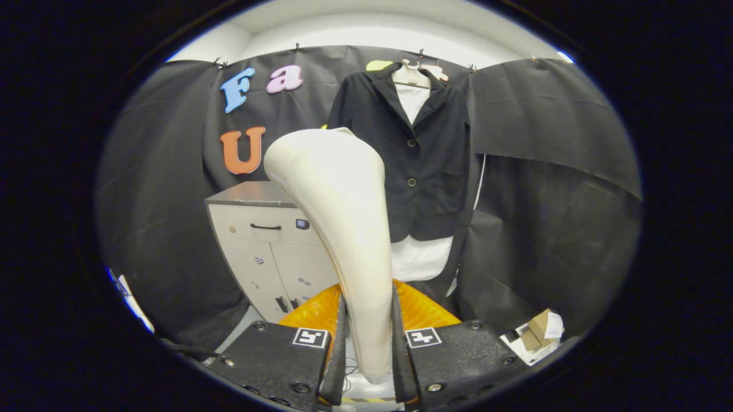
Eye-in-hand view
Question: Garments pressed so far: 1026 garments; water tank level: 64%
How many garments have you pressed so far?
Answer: 1026 garments

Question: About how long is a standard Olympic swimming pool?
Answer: An Olympic swimming pool is 50 metres long.

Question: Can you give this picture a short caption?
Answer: Gripper holding a white object near a dark jacket

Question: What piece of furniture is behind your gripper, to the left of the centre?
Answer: A white cabinet

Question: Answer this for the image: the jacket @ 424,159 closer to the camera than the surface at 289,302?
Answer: Yes

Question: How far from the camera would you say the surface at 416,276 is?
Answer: It's roughly 59.4 centimetres from the lens.

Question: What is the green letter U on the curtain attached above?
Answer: The letter U isn't green; it's orange, and it hangs on the dark curtain above the cabinet.

